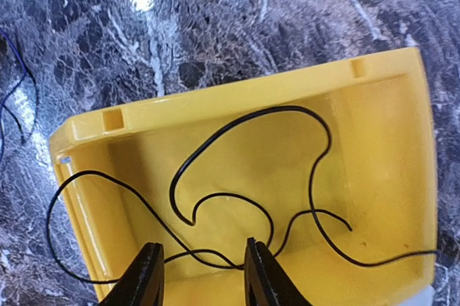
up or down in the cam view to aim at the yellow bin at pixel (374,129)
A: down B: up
B
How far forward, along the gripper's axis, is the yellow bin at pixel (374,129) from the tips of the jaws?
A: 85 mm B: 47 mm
B
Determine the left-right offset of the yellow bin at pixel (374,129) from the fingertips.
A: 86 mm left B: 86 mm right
B
